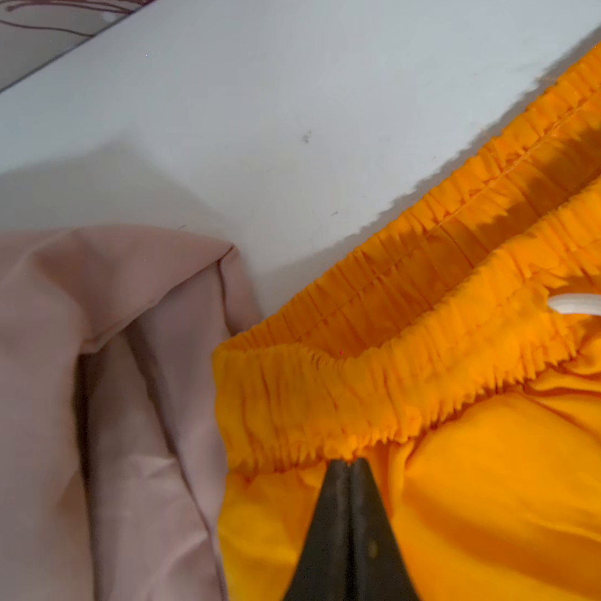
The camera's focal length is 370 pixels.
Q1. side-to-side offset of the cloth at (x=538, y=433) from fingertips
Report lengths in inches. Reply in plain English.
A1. 2.4 in right to line up with the cloth at (x=538, y=433).

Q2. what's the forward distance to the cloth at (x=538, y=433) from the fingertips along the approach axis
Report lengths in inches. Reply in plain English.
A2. 0.7 in in the pointing direction.

